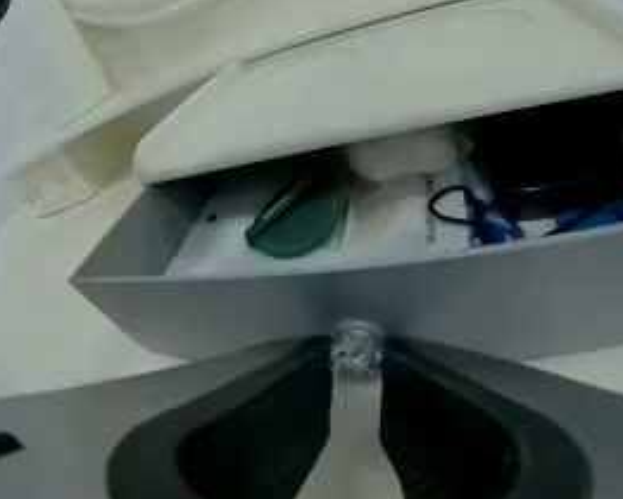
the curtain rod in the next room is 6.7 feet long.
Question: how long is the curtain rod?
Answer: 6.7 feet

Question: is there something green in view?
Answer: yes, there is

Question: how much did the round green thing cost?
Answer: i can't tell its price from the photo.

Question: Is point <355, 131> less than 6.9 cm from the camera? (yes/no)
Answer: No.

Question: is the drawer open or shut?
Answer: the drawer is partly open.

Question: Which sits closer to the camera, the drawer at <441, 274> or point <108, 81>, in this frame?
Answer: The drawer at <441, 274>.

